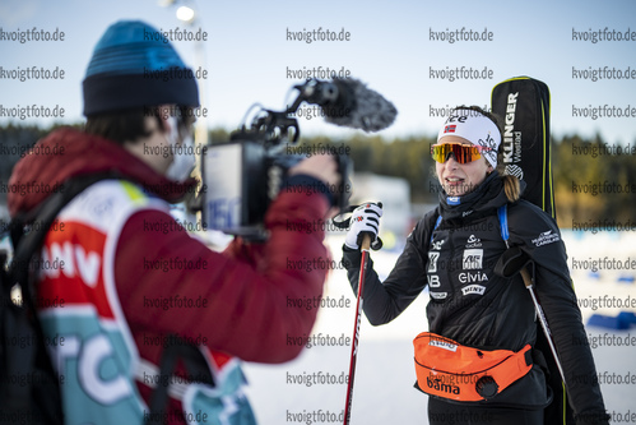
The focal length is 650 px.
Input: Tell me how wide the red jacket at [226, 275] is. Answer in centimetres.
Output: 50.7 cm
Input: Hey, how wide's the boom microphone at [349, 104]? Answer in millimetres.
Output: 90 mm
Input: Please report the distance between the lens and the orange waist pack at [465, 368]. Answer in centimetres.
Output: 166.3 cm
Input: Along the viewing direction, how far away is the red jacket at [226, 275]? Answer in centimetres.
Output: 98.4 cm
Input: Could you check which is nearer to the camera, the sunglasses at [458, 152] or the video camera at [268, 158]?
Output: the video camera
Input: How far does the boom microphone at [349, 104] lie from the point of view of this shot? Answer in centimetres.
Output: 119.6 cm
